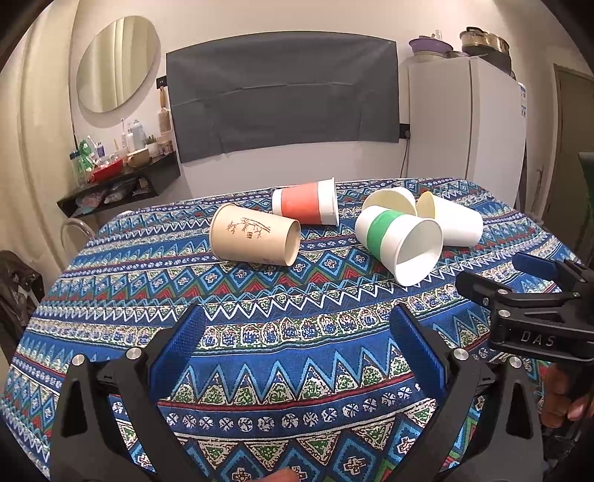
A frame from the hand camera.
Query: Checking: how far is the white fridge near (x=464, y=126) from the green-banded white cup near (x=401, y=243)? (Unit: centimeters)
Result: about 87.9 centimeters
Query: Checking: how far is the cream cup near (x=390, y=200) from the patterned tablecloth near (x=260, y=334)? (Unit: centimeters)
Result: about 22.0 centimeters
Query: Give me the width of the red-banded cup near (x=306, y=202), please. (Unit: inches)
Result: about 2.3 inches
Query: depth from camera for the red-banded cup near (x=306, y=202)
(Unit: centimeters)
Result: about 30.6 centimeters
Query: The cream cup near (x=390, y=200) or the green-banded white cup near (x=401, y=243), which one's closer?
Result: the green-banded white cup
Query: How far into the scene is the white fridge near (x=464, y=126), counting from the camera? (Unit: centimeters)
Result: about 65.1 centimeters
